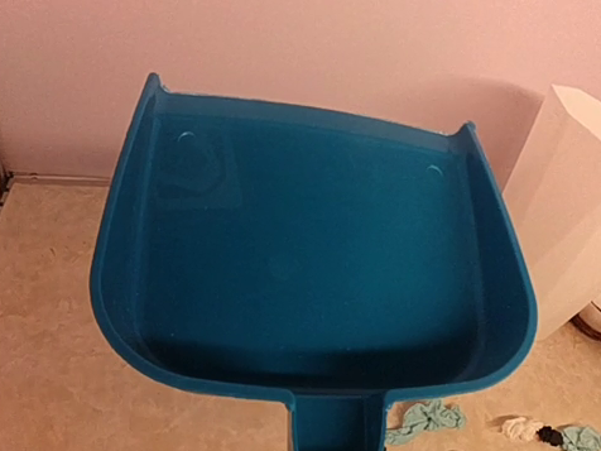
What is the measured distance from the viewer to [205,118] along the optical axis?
0.146 metres

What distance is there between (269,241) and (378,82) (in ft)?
1.576

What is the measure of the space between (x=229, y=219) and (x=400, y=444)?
0.363 m

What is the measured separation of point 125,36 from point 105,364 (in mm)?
356

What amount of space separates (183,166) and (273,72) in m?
0.424

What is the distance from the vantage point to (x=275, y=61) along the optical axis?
20.23 inches

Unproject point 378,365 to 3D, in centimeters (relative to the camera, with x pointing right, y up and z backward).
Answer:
(2.1, -3.7, -11.4)

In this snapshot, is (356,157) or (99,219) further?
(99,219)

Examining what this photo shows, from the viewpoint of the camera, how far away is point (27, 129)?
1.673ft

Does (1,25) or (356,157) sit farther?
(1,25)

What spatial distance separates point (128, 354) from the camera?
0.085 m

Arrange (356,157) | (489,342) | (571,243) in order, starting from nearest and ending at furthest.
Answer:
(489,342), (356,157), (571,243)

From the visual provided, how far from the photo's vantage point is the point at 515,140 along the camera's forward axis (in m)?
0.656

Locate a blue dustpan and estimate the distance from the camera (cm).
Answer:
(298, 265), 12.5 cm

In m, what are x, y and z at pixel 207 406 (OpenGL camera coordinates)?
(-0.088, -0.165, -0.384)

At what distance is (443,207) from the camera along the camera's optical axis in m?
0.145

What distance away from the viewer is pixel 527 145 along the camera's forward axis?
0.457 metres

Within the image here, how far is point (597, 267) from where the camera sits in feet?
1.341
